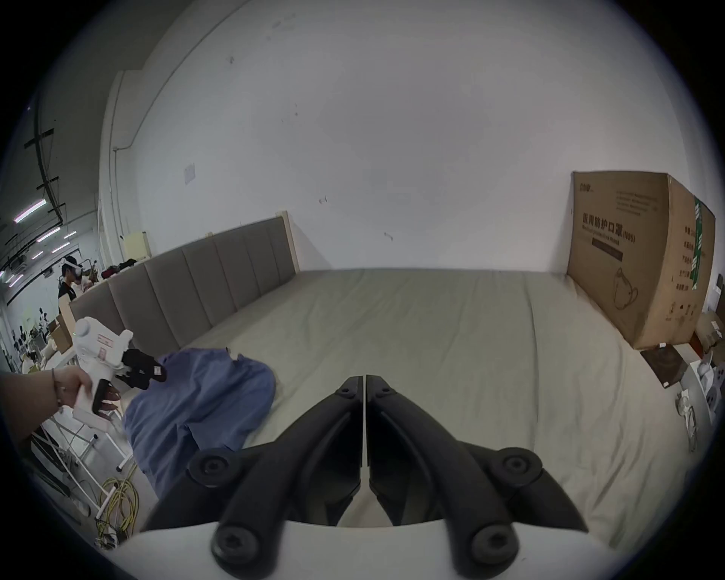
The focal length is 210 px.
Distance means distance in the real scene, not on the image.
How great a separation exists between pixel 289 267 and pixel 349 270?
0.36 m

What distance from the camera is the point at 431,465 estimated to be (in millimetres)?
46

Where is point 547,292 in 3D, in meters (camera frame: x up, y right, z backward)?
(-0.009, 0.705, -0.617)

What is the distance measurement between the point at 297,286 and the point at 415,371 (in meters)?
0.78

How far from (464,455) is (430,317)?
23.32 inches

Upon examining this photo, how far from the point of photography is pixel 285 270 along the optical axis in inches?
46.36

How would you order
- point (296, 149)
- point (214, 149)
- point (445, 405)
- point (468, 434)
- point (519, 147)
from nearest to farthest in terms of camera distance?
point (468, 434)
point (445, 405)
point (519, 147)
point (296, 149)
point (214, 149)

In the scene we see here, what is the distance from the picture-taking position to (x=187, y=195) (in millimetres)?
1491

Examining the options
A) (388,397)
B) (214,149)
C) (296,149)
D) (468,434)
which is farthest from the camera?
(214,149)

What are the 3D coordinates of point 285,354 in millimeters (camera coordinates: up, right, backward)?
(-173, -208, -539)

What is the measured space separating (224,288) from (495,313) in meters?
1.03

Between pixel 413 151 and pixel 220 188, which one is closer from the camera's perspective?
pixel 413 151

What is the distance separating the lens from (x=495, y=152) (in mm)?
684

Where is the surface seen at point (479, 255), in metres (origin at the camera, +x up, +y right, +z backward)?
(0.163, 0.554, -0.909)

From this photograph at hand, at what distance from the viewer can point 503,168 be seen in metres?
0.70

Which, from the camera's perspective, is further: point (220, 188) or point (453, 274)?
point (220, 188)

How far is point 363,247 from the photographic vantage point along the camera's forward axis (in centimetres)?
111.0

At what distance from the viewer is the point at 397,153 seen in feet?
2.78

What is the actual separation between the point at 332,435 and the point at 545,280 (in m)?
1.03

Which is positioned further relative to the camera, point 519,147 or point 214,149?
point 214,149

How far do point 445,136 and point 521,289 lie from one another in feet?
2.35

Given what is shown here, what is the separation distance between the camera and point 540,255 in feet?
2.58

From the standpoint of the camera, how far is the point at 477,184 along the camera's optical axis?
2.563ft
